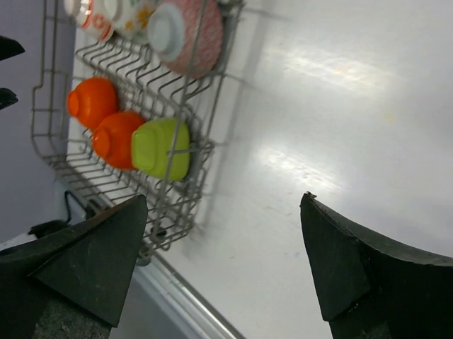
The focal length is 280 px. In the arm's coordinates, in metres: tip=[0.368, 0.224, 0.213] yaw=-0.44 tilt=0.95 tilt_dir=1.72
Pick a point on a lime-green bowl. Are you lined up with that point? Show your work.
Lime-green bowl: pixel (153, 138)
Where the gripper would land if lowered vertically: (342, 165)
Offset right in the picture ≈ -0.245 m
Offset up in the picture ≈ 0.027 m
Picture right, in the arm's axes = (cos(yaw), sin(yaw)) = (cos(-0.44), sin(-0.44)) = (0.905, -0.426)
Picture up, in the arm's axes = (-sin(yaw), cos(yaw)) = (0.426, 0.905)
Move = offset right · picture right + offset up · picture up = -0.245 · (0.905, -0.426) + 0.027 · (0.426, 0.905) = (-0.210, 0.129) m
Goal = tip + move = (0.368, 0.224) + (-0.210, 0.129) = (0.158, 0.353) m
Distance to move = √((-0.210)² + 0.129²) = 0.246 m
Lined up (within 0.02 m)? 0.246 ≥ 0.02, so no
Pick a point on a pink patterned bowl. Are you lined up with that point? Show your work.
Pink patterned bowl: pixel (172, 27)
Where the gripper would land if lowered vertically: (342, 165)
Offset right in the picture ≈ -0.187 m
Offset up in the picture ≈ 0.164 m
Picture right, in the arm's axes = (cos(yaw), sin(yaw)) = (cos(-0.44), sin(-0.44)) = (0.905, -0.426)
Picture up, in the arm's axes = (-sin(yaw), cos(yaw)) = (0.426, 0.905)
Move = offset right · picture right + offset up · picture up = -0.187 · (0.905, -0.426) + 0.164 · (0.426, 0.905) = (-0.099, 0.228) m
Goal = tip + move = (0.368, 0.224) + (-0.099, 0.228) = (0.269, 0.452) m
Distance to move = √((-0.099)² + 0.228²) = 0.249 m
Lined up (within 0.02 m)? 0.249 ≥ 0.02, so no
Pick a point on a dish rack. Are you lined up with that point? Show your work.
Dish rack: pixel (151, 91)
Where the gripper would land if lowered vertically: (342, 165)
Offset right in the picture ≈ -0.321 m
Offset up in the picture ≈ 0.105 m
Picture right, in the arm's axes = (cos(yaw), sin(yaw)) = (cos(-0.44), sin(-0.44)) = (0.905, -0.426)
Picture up, in the arm's axes = (-sin(yaw), cos(yaw)) = (0.426, 0.905)
Move = offset right · picture right + offset up · picture up = -0.321 · (0.905, -0.426) + 0.105 · (0.426, 0.905) = (-0.246, 0.232) m
Goal = tip + move = (0.368, 0.224) + (-0.246, 0.232) = (0.122, 0.456) m
Distance to move = √((-0.246)² + 0.232²) = 0.338 m
Lined up (within 0.02 m)? 0.338 ≥ 0.02, so no
